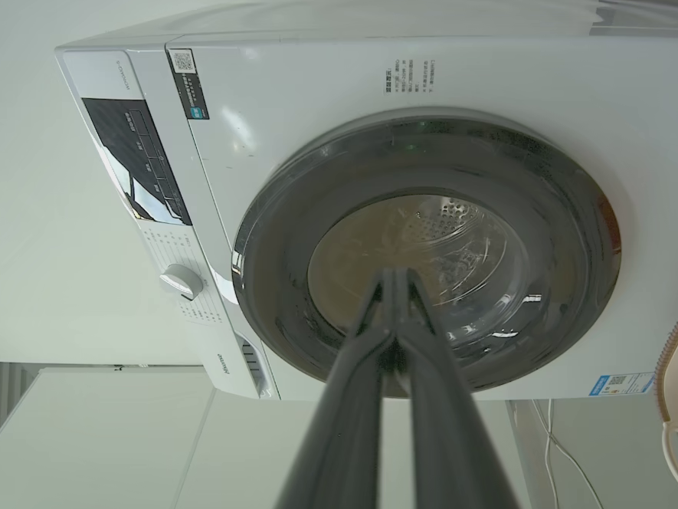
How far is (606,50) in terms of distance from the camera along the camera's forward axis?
32.1cm

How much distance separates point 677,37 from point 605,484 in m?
1.014

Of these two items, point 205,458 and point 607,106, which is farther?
point 205,458

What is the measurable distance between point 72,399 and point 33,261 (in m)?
0.625

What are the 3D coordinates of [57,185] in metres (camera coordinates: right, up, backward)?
(-0.856, 0.212, -1.260)

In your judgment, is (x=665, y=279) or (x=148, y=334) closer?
(x=665, y=279)

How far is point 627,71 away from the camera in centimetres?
32.9

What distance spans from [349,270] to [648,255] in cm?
40.9

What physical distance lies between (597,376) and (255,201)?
0.646m

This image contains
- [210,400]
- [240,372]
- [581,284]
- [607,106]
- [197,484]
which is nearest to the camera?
[607,106]

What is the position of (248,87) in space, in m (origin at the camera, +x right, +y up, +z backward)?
(-0.088, 0.164, -0.386)

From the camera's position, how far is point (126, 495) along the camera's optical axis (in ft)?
4.214

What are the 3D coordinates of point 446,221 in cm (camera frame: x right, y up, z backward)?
(14.5, 4.5, -50.5)

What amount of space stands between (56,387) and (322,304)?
69.47 inches

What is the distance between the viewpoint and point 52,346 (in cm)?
179.9

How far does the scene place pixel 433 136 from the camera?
347 millimetres

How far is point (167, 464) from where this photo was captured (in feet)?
4.465

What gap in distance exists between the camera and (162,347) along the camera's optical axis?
5.713 feet

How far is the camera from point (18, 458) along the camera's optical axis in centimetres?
147.1

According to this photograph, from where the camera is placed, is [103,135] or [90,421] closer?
[103,135]

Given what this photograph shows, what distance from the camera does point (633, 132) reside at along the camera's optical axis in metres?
0.362

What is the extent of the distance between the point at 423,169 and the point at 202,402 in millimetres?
1496

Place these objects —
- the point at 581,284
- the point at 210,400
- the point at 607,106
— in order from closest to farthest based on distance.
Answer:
1. the point at 607,106
2. the point at 581,284
3. the point at 210,400
